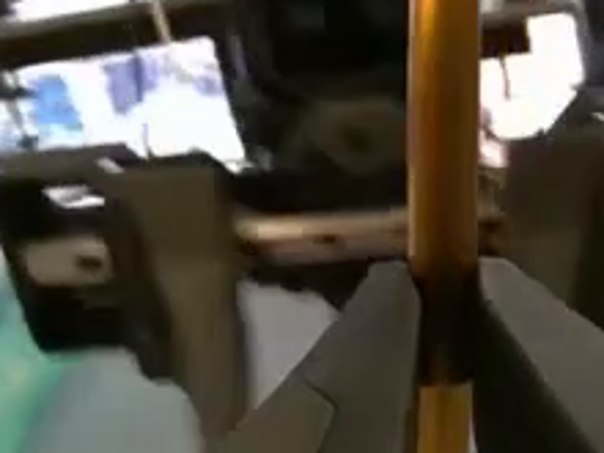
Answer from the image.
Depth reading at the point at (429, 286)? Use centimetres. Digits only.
10.2

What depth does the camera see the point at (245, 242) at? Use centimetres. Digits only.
21.5

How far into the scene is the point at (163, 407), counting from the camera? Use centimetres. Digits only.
50.6

